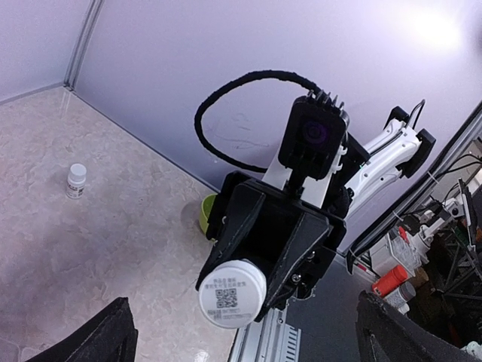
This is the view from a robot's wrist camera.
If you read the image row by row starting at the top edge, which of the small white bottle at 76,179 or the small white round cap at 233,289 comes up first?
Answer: the small white bottle
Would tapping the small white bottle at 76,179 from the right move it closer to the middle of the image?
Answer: no
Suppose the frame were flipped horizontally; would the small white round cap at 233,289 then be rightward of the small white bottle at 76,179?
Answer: no
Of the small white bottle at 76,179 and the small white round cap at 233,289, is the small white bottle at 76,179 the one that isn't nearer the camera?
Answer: yes
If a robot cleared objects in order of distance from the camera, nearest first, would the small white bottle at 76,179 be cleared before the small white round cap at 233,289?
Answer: no
